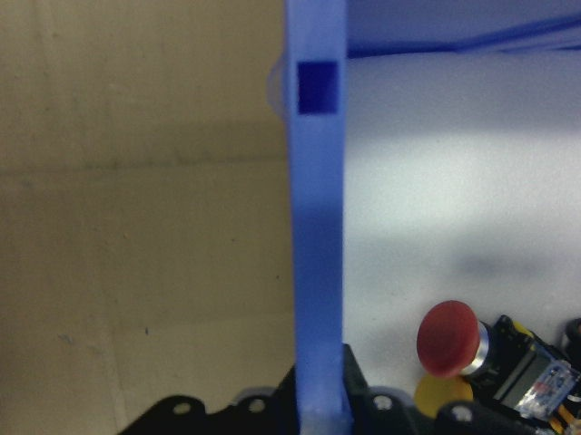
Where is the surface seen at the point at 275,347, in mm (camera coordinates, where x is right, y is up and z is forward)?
(-16, -112, 358)

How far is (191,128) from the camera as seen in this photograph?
295mm

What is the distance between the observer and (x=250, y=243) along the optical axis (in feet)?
1.072

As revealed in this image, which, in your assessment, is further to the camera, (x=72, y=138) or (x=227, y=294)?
(x=227, y=294)

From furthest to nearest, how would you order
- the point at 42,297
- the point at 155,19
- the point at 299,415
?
the point at 42,297 > the point at 155,19 > the point at 299,415

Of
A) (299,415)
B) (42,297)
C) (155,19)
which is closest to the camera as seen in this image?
(299,415)

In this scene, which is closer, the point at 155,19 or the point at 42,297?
the point at 155,19

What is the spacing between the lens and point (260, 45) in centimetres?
28.5

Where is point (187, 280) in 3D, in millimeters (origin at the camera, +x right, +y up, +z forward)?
(-84, -50, 329)

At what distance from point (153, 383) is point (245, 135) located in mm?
222

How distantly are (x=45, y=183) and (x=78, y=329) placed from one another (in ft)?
0.385

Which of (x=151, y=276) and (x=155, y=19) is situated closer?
(x=155, y=19)

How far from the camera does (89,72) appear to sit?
27.6 cm

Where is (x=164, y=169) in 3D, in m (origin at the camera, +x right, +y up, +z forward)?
(-0.093, 0.034, 0.301)

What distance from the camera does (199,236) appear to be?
31.9 centimetres

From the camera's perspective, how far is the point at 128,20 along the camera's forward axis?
0.270 metres

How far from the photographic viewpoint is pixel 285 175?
12.39 inches

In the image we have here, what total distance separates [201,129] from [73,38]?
0.097 meters

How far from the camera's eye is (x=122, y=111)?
0.286 metres

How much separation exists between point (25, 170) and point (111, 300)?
0.112m

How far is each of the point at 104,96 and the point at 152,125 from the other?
1.37 inches

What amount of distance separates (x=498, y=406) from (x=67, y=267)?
1.024 feet

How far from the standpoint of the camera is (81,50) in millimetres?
271
